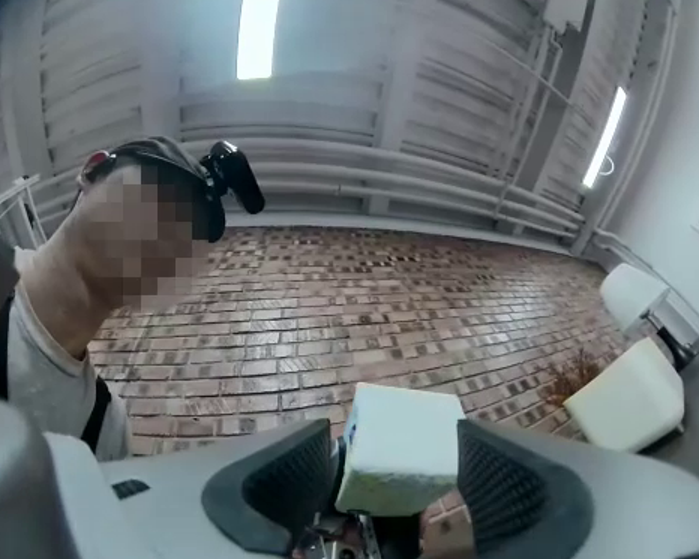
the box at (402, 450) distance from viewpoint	0.11 m.
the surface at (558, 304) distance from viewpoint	1.09 m.
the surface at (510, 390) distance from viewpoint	0.60 m.
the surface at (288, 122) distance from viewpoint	1.60 m.
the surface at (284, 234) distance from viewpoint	1.38 m.
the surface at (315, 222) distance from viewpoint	1.57 m.
